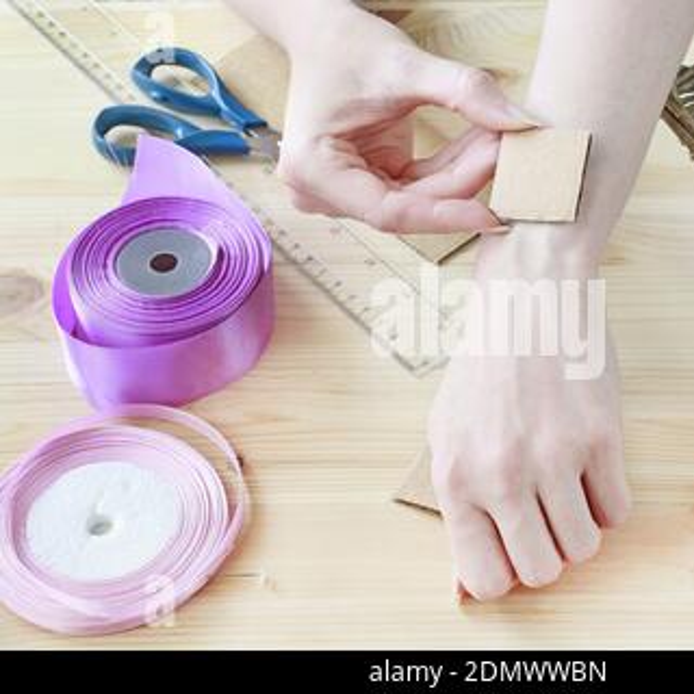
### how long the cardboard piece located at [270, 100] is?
roughly 14 centimetres

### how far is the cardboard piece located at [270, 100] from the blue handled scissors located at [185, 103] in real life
roughly 4 centimetres

